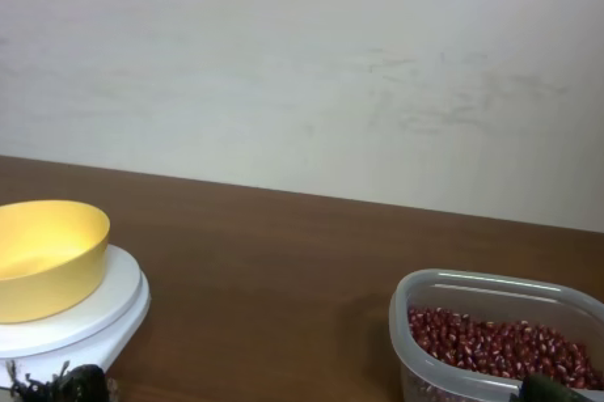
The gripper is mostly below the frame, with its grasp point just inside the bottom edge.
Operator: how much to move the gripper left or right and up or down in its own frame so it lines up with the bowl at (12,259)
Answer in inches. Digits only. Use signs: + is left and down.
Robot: (+10.1, +3.7)
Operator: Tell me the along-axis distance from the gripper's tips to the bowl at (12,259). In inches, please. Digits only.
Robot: 9.4
